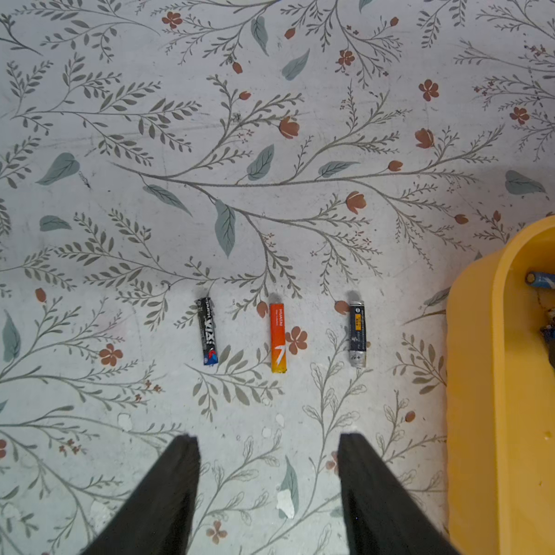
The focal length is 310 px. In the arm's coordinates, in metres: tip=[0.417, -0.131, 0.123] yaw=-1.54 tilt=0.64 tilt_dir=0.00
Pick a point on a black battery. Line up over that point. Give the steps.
Black battery: at (206, 332)
Going straight down, the gripper lands at: (273, 385)
Error right in the picture ≈ -0.044 m
Error up in the picture ≈ 0.033 m
Picture right, in the arm's axes = (cos(yaw), sin(yaw)) = (cos(-1.54), sin(-1.54)) = (0.031, -1.000)
Picture up, in the arm's axes = (-sin(yaw), cos(yaw)) = (1.000, 0.031)
Move = error right × picture right + error up × picture up = -0.044 × (0.031, -1.000) + 0.033 × (1.000, 0.031) = (0.032, 0.045) m
Goal = tip + move = (0.417, -0.131) + (0.032, 0.045) = (0.449, -0.086) m
Length of the move = √(0.032² + 0.045²) = 0.055 m
Lined up already (within 0.02 m)? 0.055 ≥ 0.02, so no
